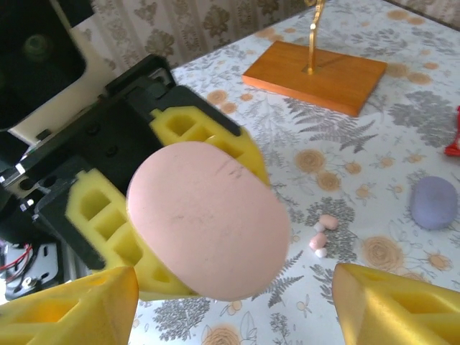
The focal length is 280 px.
> Seen from the wrist camera, if a straight sideways move brings the gripper against the wireless bluetooth earbuds at <321, 233>, which side of the wireless bluetooth earbuds at <321, 233>, right or left, gets touched?
Left.
> To slide the wireless bluetooth earbuds at <321, 233> to the nearest side edge of the photo, which way should it move, right or left?
Right.
